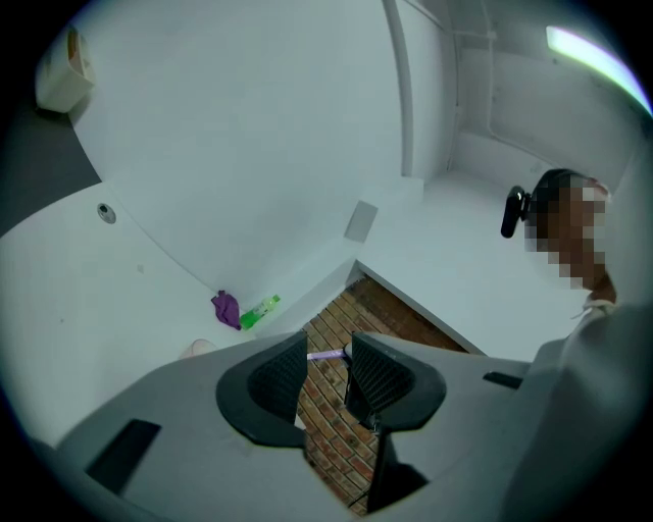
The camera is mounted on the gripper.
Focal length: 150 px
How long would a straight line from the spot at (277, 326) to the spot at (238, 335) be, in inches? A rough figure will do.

9 inches

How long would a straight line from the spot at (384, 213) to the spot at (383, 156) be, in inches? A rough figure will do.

14 inches

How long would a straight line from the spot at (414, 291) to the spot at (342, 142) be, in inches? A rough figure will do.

30 inches

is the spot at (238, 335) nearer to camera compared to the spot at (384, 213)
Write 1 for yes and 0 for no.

1

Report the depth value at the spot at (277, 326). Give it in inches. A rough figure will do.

28 inches

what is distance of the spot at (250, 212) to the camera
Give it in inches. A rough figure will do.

20 inches

